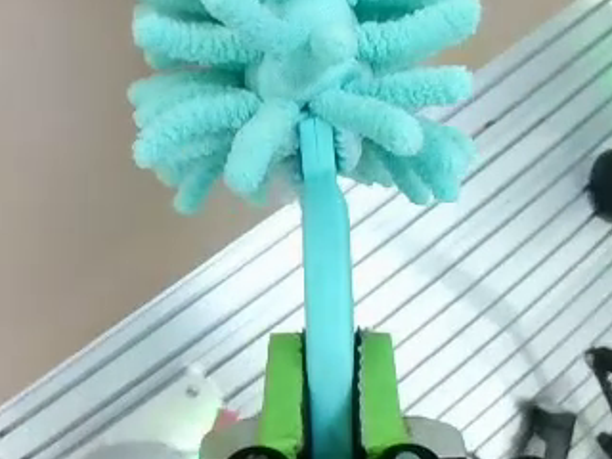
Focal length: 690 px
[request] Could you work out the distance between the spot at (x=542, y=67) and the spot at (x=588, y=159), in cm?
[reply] 11.1 centimetres
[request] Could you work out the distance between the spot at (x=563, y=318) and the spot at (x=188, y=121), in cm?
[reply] 65.4 centimetres
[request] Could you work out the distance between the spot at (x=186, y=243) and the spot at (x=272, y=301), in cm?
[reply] 18.2 centimetres
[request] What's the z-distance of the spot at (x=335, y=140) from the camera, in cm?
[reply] 13.2 centimetres
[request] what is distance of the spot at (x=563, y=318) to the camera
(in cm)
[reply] 70.3 centimetres
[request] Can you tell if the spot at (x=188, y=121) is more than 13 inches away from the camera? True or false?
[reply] false
